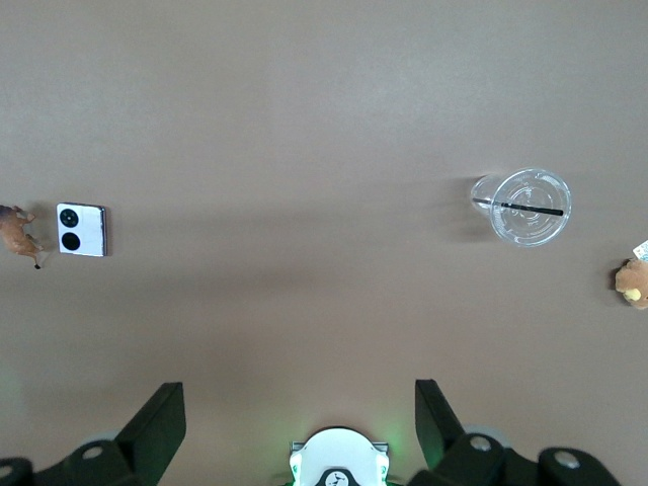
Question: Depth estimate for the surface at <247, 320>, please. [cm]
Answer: 68.7cm

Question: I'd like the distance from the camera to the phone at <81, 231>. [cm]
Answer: 64.5cm

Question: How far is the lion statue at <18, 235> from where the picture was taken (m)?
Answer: 0.641m

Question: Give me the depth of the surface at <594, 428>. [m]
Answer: 0.707m

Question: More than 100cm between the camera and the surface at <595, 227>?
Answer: No

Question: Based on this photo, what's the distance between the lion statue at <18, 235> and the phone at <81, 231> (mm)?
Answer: 103mm

